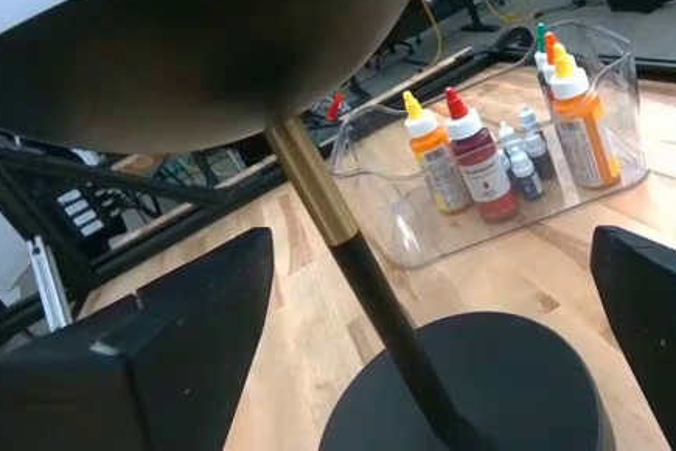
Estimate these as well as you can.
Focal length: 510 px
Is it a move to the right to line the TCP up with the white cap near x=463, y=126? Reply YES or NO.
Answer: YES
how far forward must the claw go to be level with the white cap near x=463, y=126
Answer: roughly 11.6 inches
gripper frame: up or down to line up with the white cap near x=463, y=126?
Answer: down
